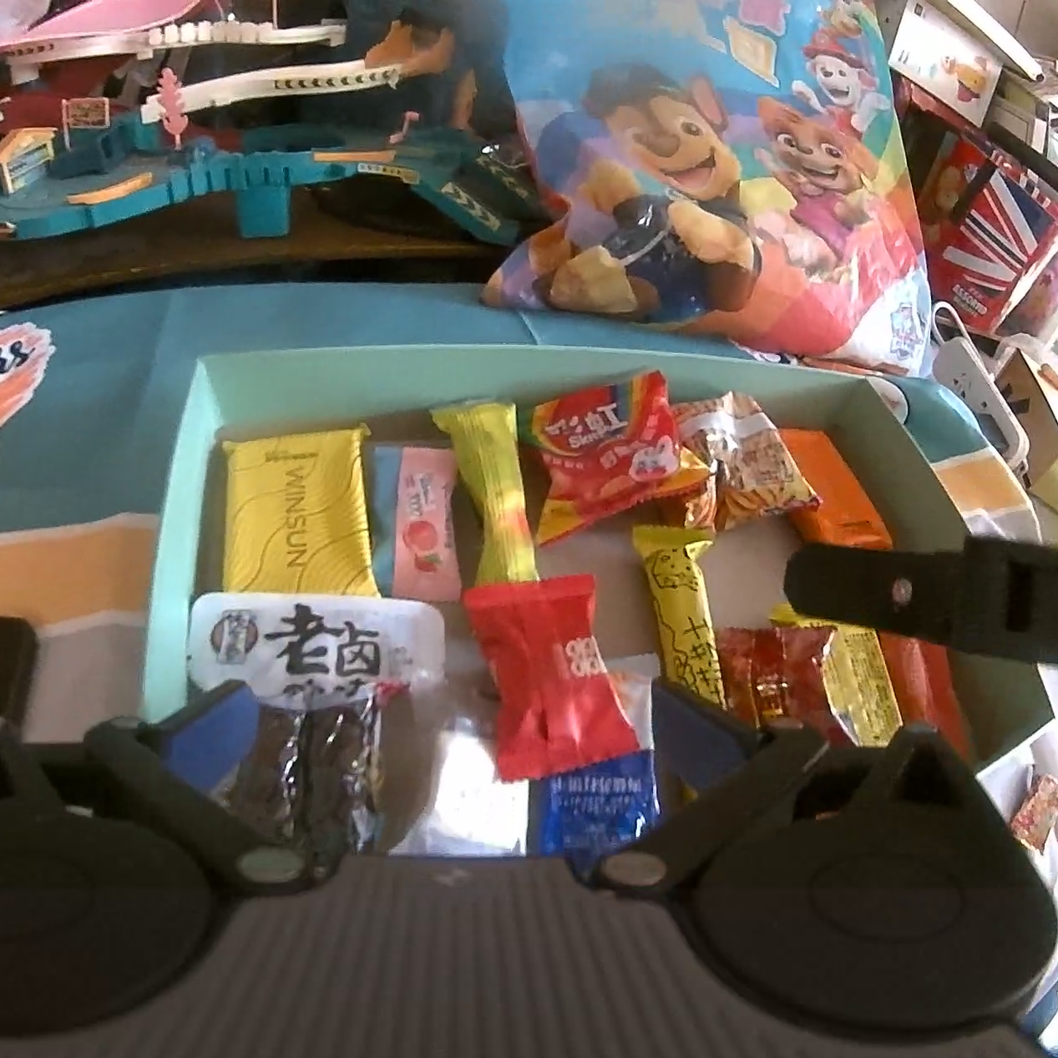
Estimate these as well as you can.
Depth reading at the dark braised snack seen at <311, 719>? Answer: approx. 0.196 m
Depth reading at the red candy packet seen at <549, 677>? Answer: approx. 0.201 m
Depth reading at the pale green box seen at <178, 518>? Answer: approx. 0.214 m
Depth reading at the yellow wafer packet seen at <295, 510>? Answer: approx. 0.248 m
How wide is the yellow wafer packet seen at <295, 510>, so I know how far to open the claw? Answer: approx. 0.059 m
How far does the dark braised snack seen at <311, 719> sit from the red candy packet seen at <549, 677>? Answer: approx. 0.080 m
